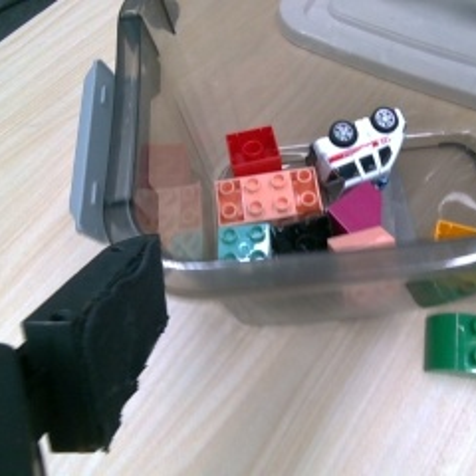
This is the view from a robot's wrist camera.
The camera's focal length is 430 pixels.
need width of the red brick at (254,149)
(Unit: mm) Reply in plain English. The red brick at (254,149) is approximately 32 mm in width.
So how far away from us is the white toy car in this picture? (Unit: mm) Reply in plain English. The depth of the white toy car is 259 mm.
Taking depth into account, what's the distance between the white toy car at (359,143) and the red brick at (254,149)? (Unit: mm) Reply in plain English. Measured point to point, the white toy car and the red brick at (254,149) are 70 mm apart.
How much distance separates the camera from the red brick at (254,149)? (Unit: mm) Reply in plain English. The camera's distance to the red brick at (254,149) comes out to 284 mm.
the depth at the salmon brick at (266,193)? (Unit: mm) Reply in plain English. In this image, the depth of the salmon brick at (266,193) is roughly 267 mm.
